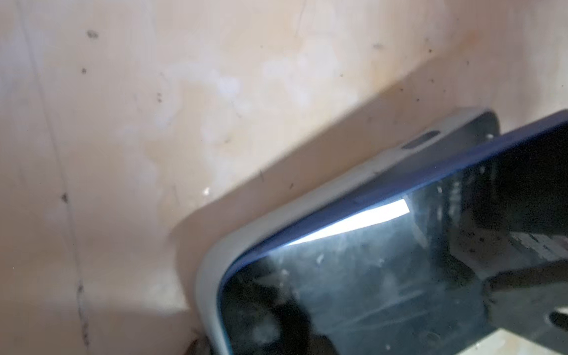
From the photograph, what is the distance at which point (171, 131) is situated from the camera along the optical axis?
0.271ft

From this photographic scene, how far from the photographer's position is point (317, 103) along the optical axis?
0.351 ft

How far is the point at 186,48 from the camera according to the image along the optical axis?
0.08 m

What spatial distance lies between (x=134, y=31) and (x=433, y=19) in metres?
0.11

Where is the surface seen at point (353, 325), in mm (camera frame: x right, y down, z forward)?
(20, 42, 106)

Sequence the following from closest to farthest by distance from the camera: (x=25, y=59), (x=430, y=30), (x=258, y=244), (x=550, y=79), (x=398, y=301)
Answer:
(x=25, y=59) < (x=258, y=244) < (x=398, y=301) < (x=430, y=30) < (x=550, y=79)

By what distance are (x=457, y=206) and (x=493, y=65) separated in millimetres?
88

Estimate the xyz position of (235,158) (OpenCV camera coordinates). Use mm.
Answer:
(-14, -5, 94)

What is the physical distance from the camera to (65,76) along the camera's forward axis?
0.223ft

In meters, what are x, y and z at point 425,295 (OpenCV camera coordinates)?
(0.046, 0.036, 0.117)

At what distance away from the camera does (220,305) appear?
8.6cm

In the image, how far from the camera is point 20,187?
6.7 centimetres

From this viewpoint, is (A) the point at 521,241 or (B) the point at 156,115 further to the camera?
(A) the point at 521,241

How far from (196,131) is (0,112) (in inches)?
1.63

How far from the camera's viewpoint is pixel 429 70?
5.37 inches

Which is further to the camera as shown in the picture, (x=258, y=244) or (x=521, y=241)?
(x=521, y=241)

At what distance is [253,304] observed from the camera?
9.0 cm

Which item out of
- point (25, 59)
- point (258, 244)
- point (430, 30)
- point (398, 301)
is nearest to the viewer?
point (25, 59)

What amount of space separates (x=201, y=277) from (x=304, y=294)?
29 millimetres

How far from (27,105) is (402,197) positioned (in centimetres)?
9.7

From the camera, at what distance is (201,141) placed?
0.287 feet

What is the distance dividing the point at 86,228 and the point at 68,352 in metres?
0.03
